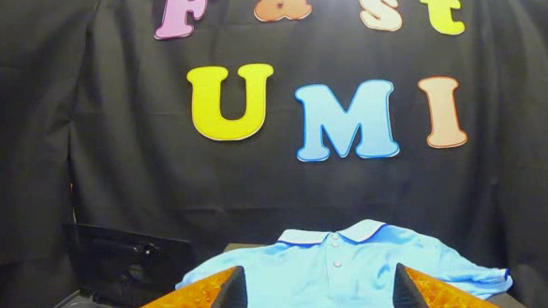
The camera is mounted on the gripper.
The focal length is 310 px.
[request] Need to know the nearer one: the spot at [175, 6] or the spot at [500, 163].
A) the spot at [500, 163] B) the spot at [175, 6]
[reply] A) the spot at [500, 163]
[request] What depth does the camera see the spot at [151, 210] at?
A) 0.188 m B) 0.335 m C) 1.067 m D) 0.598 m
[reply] C) 1.067 m
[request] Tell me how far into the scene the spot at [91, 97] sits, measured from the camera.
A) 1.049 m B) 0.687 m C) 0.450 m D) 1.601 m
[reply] A) 1.049 m
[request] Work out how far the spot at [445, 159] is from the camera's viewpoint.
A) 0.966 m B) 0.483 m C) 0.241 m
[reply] A) 0.966 m
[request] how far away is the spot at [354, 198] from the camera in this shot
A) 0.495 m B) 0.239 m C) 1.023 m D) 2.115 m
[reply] C) 1.023 m
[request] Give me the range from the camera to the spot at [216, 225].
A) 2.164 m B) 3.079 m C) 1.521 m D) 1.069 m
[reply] D) 1.069 m
